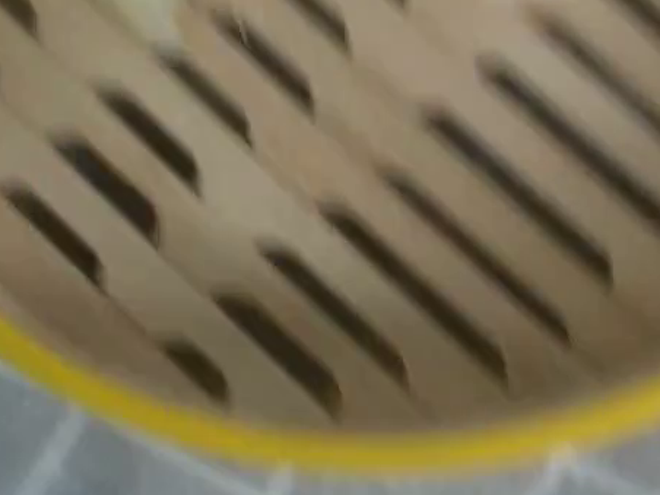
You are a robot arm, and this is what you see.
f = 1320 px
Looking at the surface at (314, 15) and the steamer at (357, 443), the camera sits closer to the steamer at (357, 443).
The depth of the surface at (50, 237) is 268 mm.
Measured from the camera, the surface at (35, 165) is 266 mm away.
